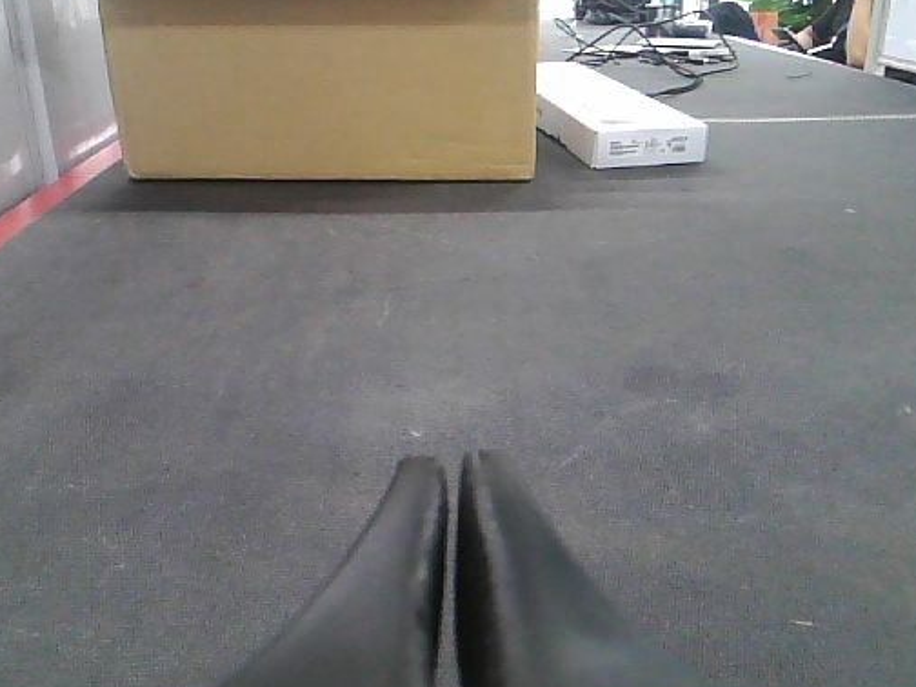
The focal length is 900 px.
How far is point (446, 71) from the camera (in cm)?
94.8
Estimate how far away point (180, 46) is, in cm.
93.5
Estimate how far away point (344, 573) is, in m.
0.083
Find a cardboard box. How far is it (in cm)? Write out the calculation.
Location: (326, 66)
Endpoints: (107, 59), (534, 62)
Apparent span = √((534 - 107)² + (62 - 59)²) = 427 px
Physical span ≈ 44.5 cm
Distance = focal length · physical span / apparent span = 900 · 44.5 / 427 = 93.8 cm
